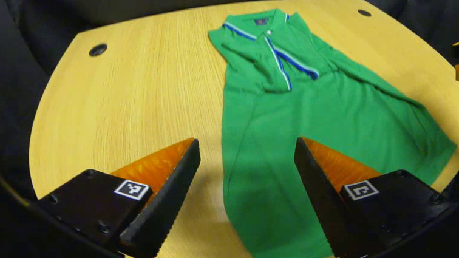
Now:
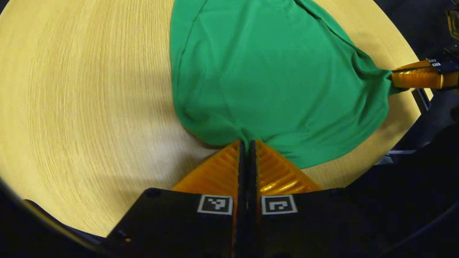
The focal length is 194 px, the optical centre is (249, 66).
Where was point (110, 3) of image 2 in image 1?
[157, 114]
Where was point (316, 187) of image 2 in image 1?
on the gripper
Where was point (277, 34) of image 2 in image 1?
[336, 128]
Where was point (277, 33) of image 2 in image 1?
[336, 127]
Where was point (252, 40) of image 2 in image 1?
hidden
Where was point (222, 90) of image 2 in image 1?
[289, 203]
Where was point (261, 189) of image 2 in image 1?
on the gripper
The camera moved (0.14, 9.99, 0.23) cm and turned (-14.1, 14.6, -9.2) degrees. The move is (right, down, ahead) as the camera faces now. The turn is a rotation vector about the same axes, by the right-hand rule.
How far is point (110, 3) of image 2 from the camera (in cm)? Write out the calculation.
Same point in image 1: (157, 114)
Lens distortion: too large to triangulate
Depth ≈ 21.9 cm
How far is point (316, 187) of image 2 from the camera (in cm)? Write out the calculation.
Same point in image 1: it moves with the camera, so can't triangulate
Depth ≈ 8.0 cm
